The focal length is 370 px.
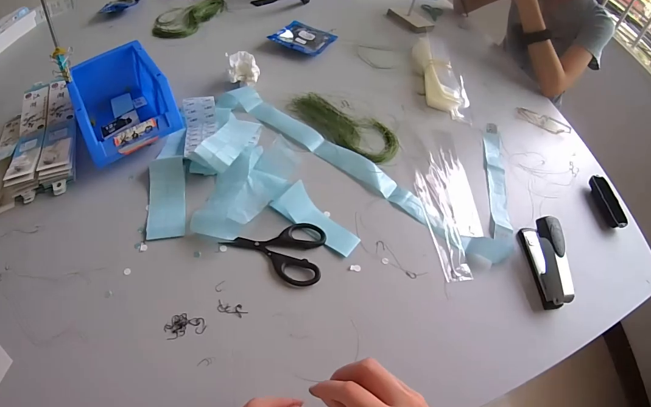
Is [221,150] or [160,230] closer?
[160,230]

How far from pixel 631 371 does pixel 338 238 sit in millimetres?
1686

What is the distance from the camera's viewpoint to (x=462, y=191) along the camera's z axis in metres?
0.511

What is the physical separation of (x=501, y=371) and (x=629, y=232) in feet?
1.570

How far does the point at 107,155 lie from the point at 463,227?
0.464 metres

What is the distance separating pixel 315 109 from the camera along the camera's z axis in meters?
0.551

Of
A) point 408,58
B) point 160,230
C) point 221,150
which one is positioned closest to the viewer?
point 160,230

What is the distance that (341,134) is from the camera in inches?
20.71

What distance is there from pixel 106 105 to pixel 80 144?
7.6 cm

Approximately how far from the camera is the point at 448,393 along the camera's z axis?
0.333 m

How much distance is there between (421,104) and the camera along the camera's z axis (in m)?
0.625

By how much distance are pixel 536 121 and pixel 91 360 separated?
0.870 meters

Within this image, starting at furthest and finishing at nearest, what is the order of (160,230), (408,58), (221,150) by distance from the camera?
(408,58) → (221,150) → (160,230)

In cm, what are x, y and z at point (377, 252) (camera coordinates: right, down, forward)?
(6.0, 5.6, 42.6)

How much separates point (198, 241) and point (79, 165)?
8.87 inches

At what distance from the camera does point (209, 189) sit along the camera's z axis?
435 mm

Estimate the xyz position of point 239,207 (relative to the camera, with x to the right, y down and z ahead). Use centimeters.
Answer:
(-9.6, 0.4, 41.1)

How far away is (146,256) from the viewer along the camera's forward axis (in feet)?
1.218

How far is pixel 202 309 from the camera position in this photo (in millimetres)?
349

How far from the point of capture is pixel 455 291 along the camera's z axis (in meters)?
0.413

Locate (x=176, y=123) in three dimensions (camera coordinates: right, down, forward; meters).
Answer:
(-0.191, -0.108, 0.449)

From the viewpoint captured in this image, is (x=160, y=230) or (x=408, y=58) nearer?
(x=160, y=230)
